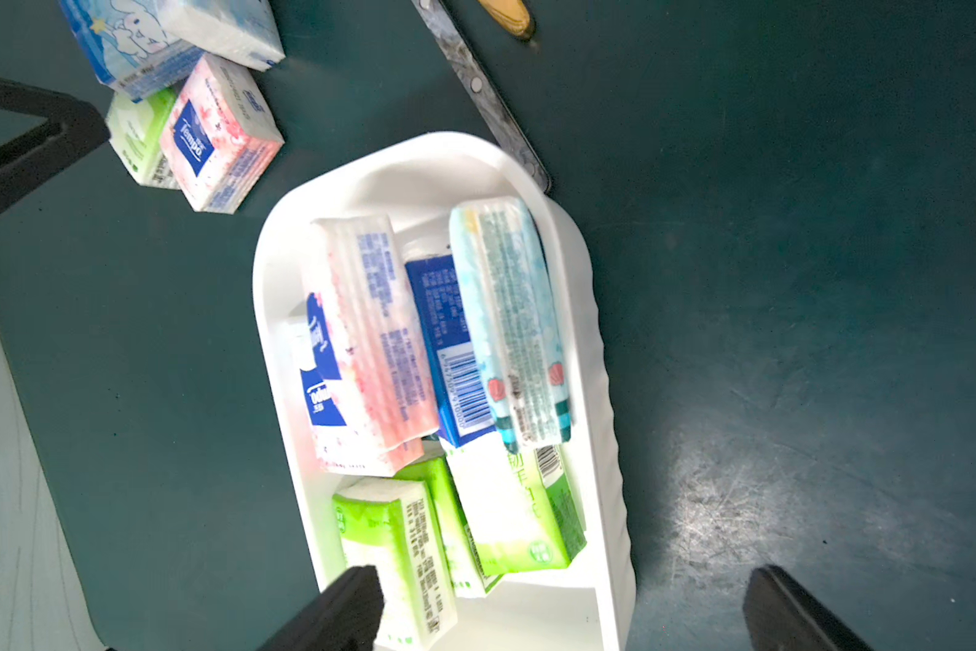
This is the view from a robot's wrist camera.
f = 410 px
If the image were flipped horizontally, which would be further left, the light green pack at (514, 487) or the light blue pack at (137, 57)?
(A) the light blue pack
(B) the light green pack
B
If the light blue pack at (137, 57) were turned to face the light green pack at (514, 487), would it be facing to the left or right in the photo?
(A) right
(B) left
A
